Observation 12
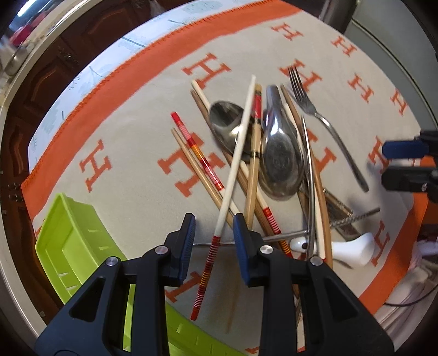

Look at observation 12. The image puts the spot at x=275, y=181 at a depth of 131 mm.
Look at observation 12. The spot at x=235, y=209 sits 138 mm from the camera.
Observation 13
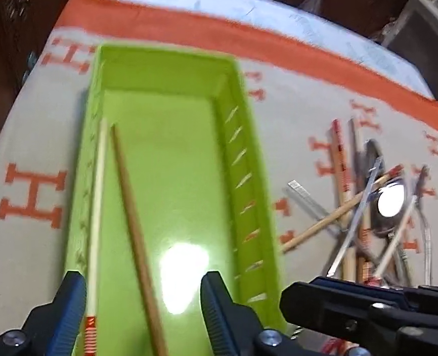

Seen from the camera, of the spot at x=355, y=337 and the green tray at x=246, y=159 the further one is the green tray at x=246, y=159.
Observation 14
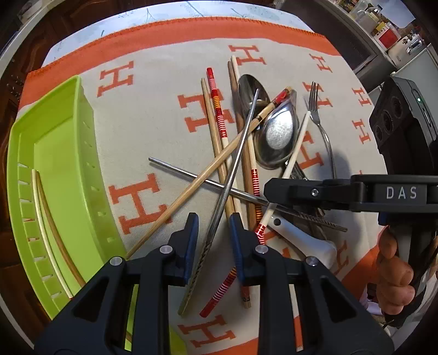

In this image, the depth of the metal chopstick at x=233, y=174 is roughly 142 mm.
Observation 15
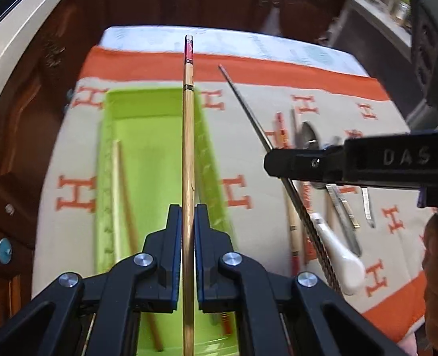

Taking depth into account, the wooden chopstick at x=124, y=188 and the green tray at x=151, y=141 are 74 mm apart.
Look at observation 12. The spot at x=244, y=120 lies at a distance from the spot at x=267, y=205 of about 73 mm.
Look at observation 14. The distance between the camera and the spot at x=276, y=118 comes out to 147 mm.
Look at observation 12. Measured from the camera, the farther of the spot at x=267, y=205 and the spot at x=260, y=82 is the spot at x=260, y=82.
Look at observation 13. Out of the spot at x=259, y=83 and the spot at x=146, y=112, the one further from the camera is the spot at x=259, y=83.
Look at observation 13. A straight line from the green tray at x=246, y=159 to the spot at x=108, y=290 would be 129 mm long.
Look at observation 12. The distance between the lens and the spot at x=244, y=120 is 136 mm.
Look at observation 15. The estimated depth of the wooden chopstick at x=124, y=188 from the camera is 255 mm.
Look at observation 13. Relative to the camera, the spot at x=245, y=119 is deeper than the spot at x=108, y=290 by 55 mm.
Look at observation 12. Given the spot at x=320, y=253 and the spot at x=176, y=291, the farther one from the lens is the spot at x=176, y=291.
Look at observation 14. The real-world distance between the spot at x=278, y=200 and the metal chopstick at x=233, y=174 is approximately 45 mm.
